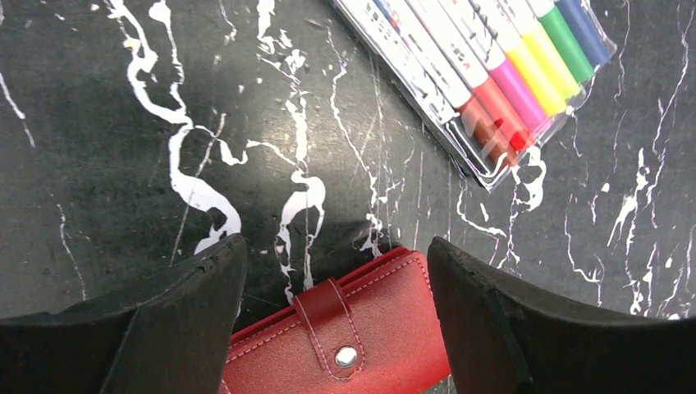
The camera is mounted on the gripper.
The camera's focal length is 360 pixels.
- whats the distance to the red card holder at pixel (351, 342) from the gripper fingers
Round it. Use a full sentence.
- The red card holder lies roughly 5 cm from the fingertips.
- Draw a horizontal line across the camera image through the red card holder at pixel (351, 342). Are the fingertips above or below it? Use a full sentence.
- The fingertips appear above the red card holder at pixel (351, 342) in the camera image.
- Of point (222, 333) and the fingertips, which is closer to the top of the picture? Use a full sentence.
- The fingertips are nearer the top of the picture than point (222, 333).
